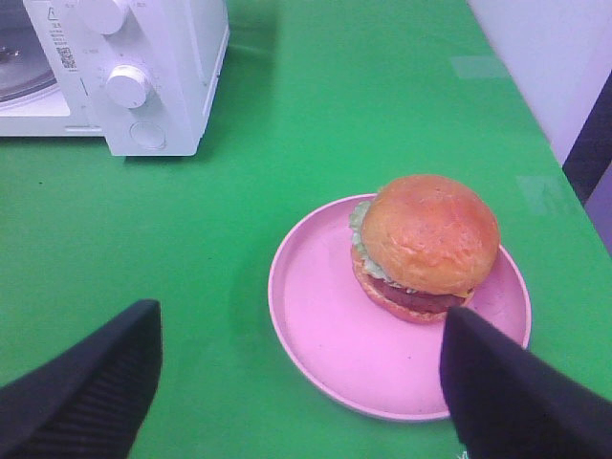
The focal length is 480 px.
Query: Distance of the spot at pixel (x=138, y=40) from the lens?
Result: 424 mm
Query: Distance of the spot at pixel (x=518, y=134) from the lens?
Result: 564 mm
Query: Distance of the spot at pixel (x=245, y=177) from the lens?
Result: 516 mm
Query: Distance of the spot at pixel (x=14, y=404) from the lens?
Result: 70 mm
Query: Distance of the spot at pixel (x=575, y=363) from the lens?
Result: 373 mm
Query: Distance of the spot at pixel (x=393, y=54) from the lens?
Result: 684 mm
